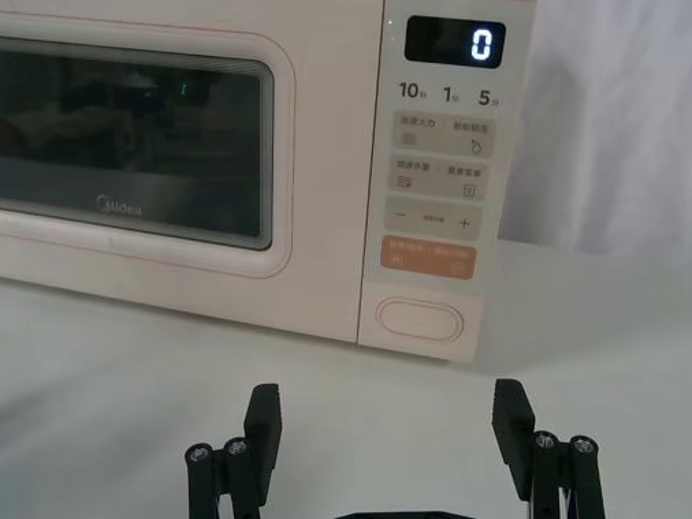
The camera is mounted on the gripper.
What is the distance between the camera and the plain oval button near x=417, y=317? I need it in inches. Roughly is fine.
14
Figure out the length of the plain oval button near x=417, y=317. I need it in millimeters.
57
